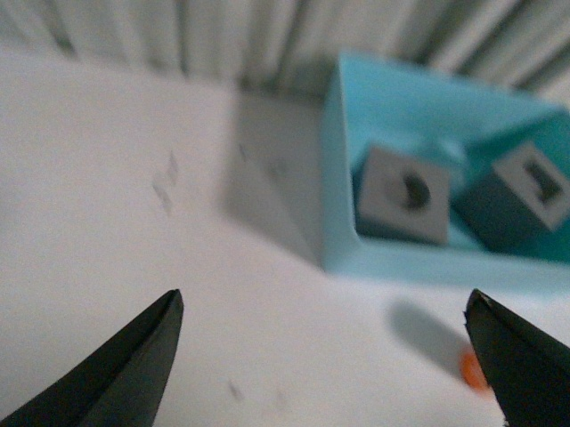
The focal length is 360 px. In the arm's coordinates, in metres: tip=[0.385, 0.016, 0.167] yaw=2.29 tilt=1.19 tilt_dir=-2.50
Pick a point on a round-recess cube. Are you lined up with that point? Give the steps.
Round-recess cube: at (406, 194)
Spot straight below the gripper: (227, 423)
Offset right in the image ≈ 0.154 m
Offset up in the image ≈ 0.203 m
Image right, in the arm's axes = (cos(yaw), sin(yaw)) = (cos(2.29), sin(2.29)) = (-0.659, 0.752)
Image up, in the arm's axes = (-sin(yaw), cos(yaw)) = (-0.752, -0.659)
Move = offset right × image right + offset up × image up = 0.154 × (-0.659, 0.752) + 0.203 × (-0.752, -0.659) = (-0.254, -0.018) m
New position = tip + move = (0.385, 0.016) + (-0.254, -0.018) = (0.131, -0.002) m
Length of the move = √((-0.254)² + (-0.018)²) = 0.255 m
Lined up (within 0.02 m)? 0.255 ≥ 0.02, so no
